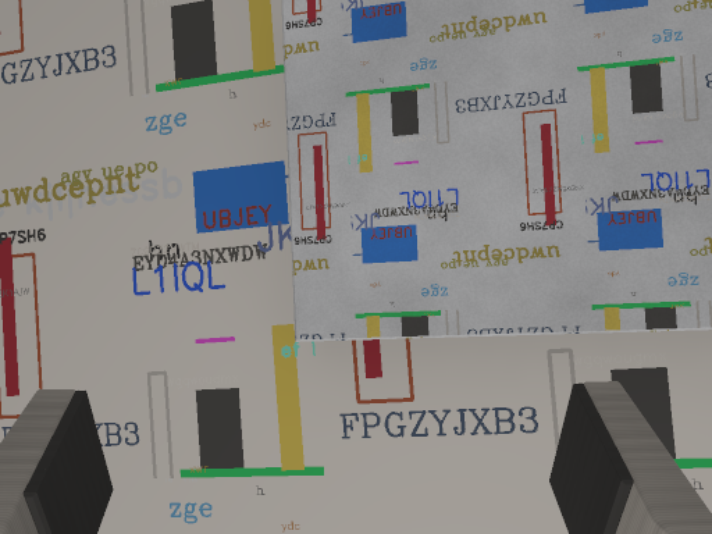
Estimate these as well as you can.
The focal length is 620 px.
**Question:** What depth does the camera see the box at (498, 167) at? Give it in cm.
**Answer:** 21.0cm.

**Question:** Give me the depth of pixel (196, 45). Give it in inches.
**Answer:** 10.1in.

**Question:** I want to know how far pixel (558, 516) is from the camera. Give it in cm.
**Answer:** 22.4cm.

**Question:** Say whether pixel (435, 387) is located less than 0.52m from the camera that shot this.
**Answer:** Yes.

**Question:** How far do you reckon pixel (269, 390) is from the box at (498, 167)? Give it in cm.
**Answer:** 12.2cm.

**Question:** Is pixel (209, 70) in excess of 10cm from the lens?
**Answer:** Yes.

